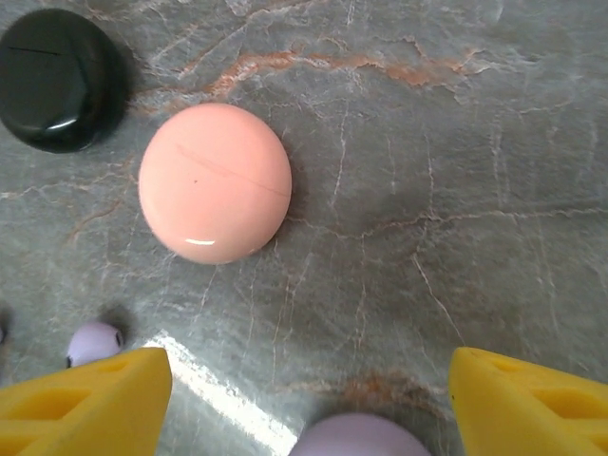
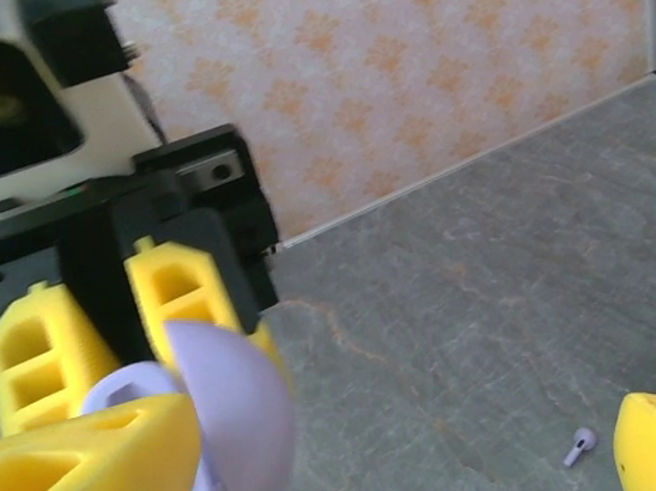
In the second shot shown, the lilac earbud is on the right.
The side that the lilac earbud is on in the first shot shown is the left.
